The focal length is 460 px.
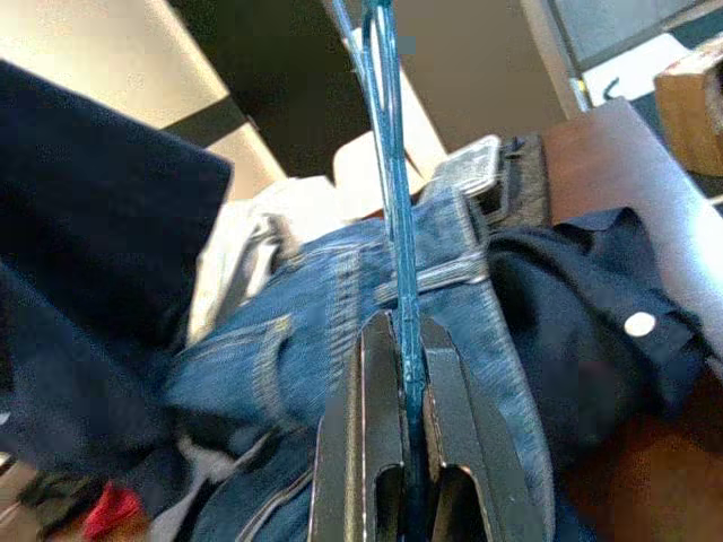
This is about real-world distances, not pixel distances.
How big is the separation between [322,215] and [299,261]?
21.6 cm

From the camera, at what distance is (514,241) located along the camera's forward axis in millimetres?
312

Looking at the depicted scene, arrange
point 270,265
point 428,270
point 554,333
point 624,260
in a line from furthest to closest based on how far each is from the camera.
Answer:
point 270,265 → point 624,260 → point 554,333 → point 428,270

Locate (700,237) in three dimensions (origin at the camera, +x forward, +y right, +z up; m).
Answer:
(0.338, 0.250, 0.019)

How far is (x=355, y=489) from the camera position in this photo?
6.4 centimetres

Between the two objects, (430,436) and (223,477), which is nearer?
(430,436)

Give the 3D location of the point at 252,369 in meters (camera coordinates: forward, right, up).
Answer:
(0.221, -0.052, -0.051)

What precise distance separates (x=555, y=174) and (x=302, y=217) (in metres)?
0.315

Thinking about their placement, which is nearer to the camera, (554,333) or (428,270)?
(428,270)

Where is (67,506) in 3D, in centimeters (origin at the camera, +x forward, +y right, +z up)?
(42.7, -27.3, -22.5)

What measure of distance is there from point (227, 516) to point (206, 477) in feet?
0.138

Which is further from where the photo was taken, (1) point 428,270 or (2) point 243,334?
(2) point 243,334

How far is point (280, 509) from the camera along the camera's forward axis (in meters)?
0.242

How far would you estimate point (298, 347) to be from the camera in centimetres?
21.3

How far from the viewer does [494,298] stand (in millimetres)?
194

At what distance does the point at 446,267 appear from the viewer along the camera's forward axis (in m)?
0.204

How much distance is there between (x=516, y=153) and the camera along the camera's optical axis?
2.081ft

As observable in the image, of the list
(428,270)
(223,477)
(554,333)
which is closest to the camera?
(428,270)

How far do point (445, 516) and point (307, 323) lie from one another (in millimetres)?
157

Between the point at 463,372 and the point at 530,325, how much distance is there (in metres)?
0.183

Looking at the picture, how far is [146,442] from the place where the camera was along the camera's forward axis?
29.1 cm

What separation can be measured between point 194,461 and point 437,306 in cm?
21.2

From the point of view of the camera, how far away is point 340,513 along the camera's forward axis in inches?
2.43
